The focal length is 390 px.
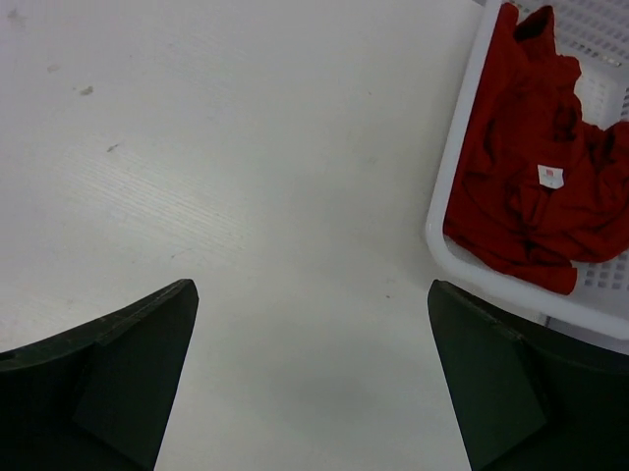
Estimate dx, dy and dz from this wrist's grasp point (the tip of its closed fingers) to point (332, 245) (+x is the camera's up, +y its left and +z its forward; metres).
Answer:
(0.009, -0.022, 0.249)

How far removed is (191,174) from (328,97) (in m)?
0.165

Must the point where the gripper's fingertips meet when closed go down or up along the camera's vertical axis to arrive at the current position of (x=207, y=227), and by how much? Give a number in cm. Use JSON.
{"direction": "up", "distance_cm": 2.7}

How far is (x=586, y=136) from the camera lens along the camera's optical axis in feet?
1.388

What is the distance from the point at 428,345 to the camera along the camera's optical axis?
0.405 metres

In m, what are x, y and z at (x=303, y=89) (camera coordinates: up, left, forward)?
(0.152, 0.008, 0.408)

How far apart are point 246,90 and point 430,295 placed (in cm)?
32.3

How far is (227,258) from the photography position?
37.8 cm

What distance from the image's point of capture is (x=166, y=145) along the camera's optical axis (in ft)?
1.240

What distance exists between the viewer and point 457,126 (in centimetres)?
31.9

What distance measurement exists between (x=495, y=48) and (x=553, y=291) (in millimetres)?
251

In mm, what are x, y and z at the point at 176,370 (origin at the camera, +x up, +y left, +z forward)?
(-46, 45, 129)

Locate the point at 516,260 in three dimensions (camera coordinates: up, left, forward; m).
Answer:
(-0.028, -0.218, 0.409)

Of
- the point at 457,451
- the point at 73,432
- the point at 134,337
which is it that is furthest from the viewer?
the point at 457,451

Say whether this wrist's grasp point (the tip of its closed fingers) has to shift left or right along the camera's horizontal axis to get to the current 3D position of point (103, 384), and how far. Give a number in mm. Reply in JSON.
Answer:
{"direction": "left", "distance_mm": 46}

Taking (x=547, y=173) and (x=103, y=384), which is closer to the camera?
(x=103, y=384)

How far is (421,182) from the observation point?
0.421m

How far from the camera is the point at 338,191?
40.4 centimetres

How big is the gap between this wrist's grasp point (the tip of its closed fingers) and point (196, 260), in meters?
0.250

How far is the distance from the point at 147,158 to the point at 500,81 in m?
0.331

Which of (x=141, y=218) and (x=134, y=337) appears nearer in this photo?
(x=134, y=337)

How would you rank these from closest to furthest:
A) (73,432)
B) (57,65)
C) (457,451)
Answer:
(73,432)
(57,65)
(457,451)

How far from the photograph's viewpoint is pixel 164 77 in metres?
0.384

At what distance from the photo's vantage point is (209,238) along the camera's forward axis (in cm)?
37.7

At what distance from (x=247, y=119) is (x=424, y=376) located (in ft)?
1.058

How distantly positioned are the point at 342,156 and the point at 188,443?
317 mm

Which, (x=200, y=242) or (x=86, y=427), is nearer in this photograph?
(x=86, y=427)
